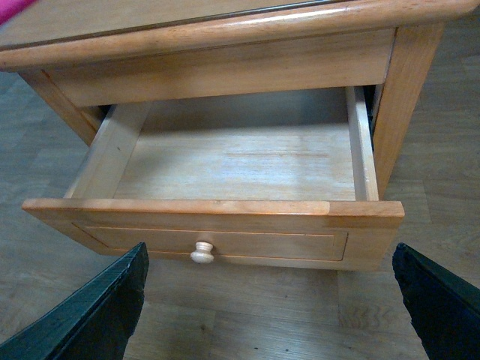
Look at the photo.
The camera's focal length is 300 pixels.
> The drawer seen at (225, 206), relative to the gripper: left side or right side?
left
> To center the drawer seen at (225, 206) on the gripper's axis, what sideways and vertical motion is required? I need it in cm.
left by 2.1 cm, down by 7.7 cm
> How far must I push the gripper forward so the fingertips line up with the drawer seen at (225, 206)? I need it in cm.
about 13.8 cm
